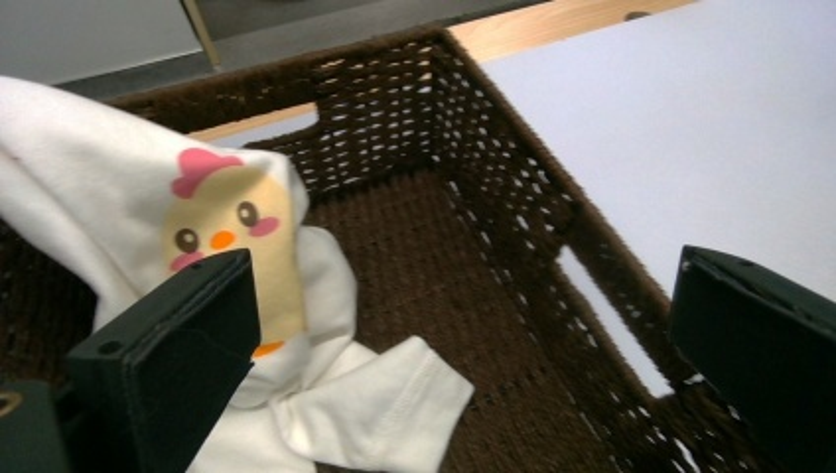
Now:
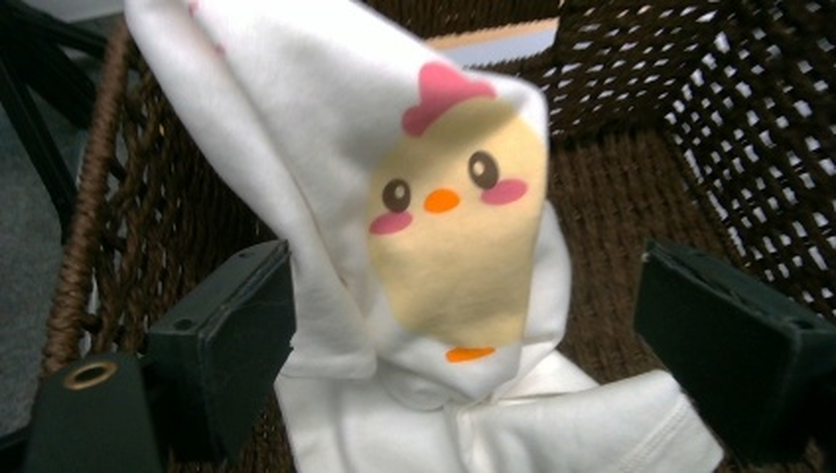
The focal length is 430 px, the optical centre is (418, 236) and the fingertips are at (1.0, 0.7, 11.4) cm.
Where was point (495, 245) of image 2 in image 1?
[264, 264]
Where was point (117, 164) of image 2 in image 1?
out of view
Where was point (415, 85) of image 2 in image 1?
[175, 164]
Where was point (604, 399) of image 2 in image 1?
[376, 364]
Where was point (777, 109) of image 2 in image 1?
[486, 145]
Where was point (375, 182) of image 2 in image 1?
[165, 233]
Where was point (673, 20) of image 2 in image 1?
[400, 94]
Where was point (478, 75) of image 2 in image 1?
[234, 151]
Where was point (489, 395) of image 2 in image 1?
[299, 382]
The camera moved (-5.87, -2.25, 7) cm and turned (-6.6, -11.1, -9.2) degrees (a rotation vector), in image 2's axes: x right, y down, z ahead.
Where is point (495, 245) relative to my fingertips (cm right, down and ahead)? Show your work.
Same point in image 1: (264, 264)
Lens distortion: small
Without the rotation = (264, 264) rotated by (6.6, 11.1, 9.2) degrees = (354, 197)
Parallax in x = 354 - 495 = -141 px
Pixels from centre = 354 - 418 = -64 px
Depth = (focal length * move right - pixels from centre * move ahead) / parallax = (430 * (-5.87) - (-64) * 7) / (-141) = (-2524.1 - (-448)) / (-141) = -2076.1 / (-141) = 14.7 cm
Right of the camera = (x - centre x) * depth / focal length = (495 - 418) * 14.7 / 430 = 2.6 cm
Down from the camera = (y - centre y) * depth / focal length = (245 - 236) * 14.7 / 430 = 0.3 cm
From the fingertips = (right, down, depth) - fingertips = (2.6, 0.3, 14.7) - (1.0, 0.7, 11.4) = (1.6, -0.4, 3.3) cm
If I closed now, would that point be between the fingertips? no
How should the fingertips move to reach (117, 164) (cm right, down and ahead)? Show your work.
Same point in image 1: out of view, so can't triangulate
Depth ≈ 13.6 cm
Right of the camera = (x - centre x) * depth / focal length = (117 - 418) * 13.6 / 430 = -9.5 cm
Down from the camera = (y - centre y) * depth / focal length = (164 - 236) * 13.6 / 430 = -2.3 cm
From the fingertips = (right, down, depth) - fingertips = (-9.5, -2.3, 13.6) - (1.0, 0.7, 11.4) = (-10.5, -3.0, 2.2) cm
If I closed now, would that point be between the fingertips? no
